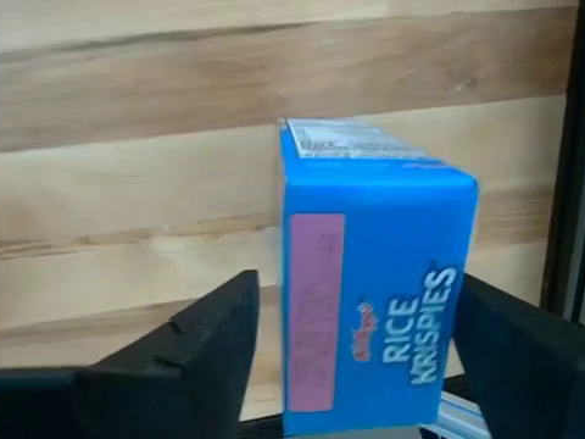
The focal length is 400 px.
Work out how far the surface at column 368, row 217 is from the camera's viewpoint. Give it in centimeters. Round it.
8 cm.
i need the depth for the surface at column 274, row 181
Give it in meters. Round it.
0.21 m.
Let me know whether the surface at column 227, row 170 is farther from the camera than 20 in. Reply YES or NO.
NO.
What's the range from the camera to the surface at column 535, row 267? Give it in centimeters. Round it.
25 cm.
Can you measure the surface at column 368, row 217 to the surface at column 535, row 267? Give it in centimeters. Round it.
22 cm.
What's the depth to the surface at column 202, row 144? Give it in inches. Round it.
8 in.
